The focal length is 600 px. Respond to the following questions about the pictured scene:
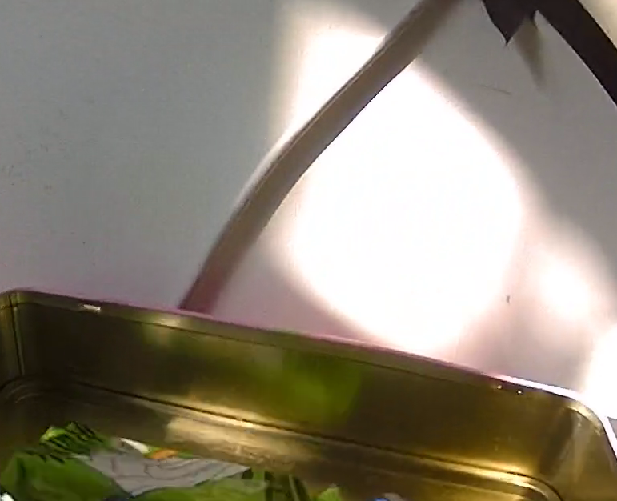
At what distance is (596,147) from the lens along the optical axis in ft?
0.871

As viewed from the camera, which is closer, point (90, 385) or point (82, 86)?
point (82, 86)

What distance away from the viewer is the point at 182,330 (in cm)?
27.6

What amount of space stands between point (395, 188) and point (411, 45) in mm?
68

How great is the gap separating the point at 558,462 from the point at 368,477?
0.320 feet

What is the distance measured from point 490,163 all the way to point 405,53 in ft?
0.213

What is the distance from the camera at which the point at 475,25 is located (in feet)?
0.801

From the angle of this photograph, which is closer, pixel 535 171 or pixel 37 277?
pixel 535 171

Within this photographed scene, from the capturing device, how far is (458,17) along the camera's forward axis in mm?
243

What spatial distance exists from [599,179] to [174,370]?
0.766 feet

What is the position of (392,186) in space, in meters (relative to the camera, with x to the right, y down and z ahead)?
(0.039, -0.030, 0.276)

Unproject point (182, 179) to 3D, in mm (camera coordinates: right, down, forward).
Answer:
(-58, -34, 274)

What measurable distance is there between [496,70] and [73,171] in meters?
0.202

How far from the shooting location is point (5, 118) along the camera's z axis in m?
0.258

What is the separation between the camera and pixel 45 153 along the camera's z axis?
0.267m

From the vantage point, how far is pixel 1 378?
281 mm

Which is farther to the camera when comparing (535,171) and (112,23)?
(535,171)

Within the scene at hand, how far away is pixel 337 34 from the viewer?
0.811 ft

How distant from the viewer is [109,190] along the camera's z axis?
0.904 ft

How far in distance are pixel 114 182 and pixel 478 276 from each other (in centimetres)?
18.4

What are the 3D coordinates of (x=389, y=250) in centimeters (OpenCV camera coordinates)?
(3.9, -0.1, 29.0)
